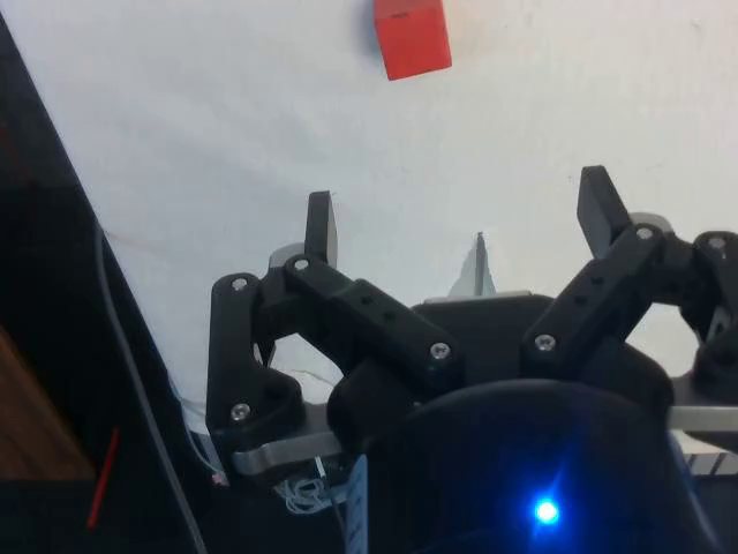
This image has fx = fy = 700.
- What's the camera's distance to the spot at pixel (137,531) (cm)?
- ~109.5 centimetres
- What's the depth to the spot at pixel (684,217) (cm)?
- ~68.6 centimetres
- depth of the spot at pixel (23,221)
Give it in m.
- ~1.519 metres
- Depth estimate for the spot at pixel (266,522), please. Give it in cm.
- ~109.5 centimetres
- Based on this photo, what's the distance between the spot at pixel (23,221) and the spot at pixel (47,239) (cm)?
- ~12.8 centimetres
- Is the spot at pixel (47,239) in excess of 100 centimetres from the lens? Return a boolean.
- True
